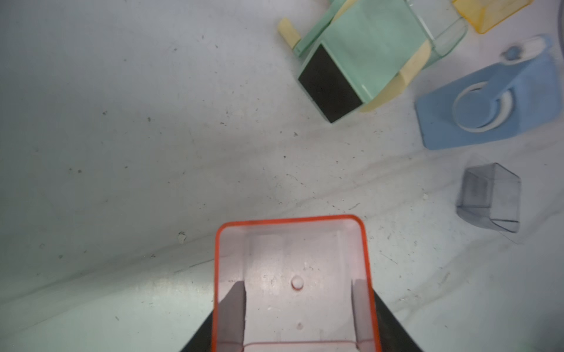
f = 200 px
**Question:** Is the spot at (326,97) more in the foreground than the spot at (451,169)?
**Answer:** yes

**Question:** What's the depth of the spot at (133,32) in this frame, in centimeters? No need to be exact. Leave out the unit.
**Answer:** 13

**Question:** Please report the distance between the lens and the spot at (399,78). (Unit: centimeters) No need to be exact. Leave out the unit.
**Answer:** 13

